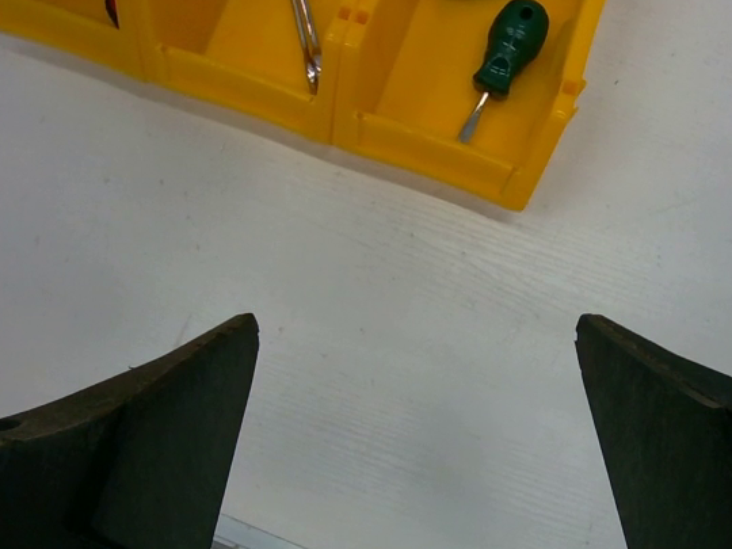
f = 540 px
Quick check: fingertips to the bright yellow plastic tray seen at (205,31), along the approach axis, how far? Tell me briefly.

246 mm or so.

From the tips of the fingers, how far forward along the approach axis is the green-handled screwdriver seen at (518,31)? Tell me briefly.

About 224 mm, forward only.

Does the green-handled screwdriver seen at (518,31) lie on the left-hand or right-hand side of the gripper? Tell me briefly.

Right!

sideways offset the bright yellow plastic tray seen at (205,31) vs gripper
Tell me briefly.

Looks like 134 mm to the left.

